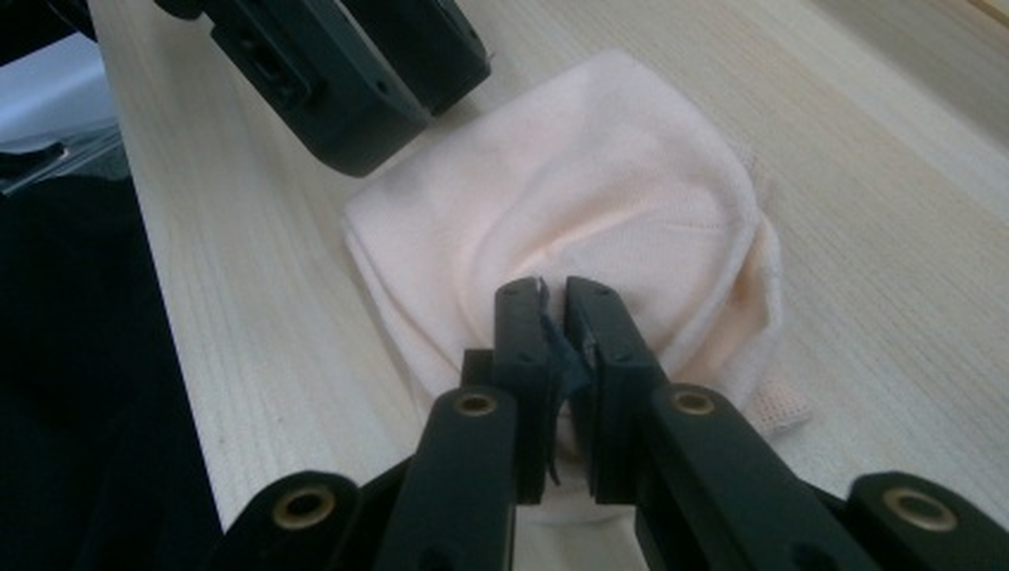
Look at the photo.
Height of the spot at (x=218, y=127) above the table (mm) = 0
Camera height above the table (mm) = 119
